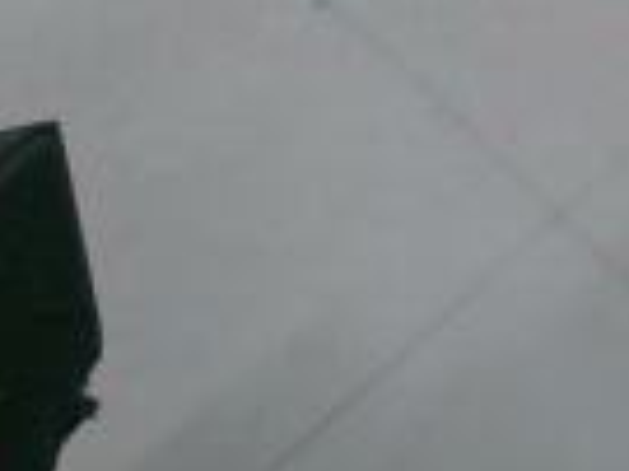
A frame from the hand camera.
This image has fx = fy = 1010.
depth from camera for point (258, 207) 14.8 centimeters, roughly.
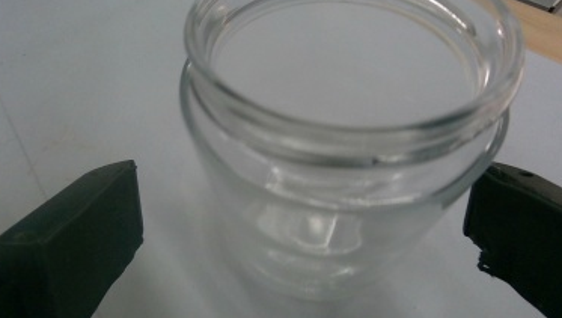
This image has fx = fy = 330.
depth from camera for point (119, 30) 25.3 centimeters, roughly.
